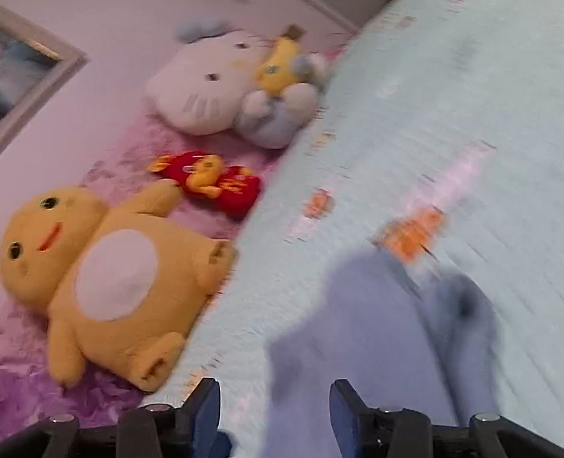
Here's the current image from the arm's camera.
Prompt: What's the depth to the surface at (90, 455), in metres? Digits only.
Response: 0.079

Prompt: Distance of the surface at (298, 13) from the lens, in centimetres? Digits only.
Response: 231.9

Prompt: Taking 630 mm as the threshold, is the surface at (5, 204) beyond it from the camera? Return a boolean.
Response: true

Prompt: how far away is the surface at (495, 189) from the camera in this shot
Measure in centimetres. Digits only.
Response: 27.3

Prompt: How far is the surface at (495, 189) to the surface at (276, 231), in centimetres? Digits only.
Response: 57.0

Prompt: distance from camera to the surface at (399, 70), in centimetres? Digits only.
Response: 71.2

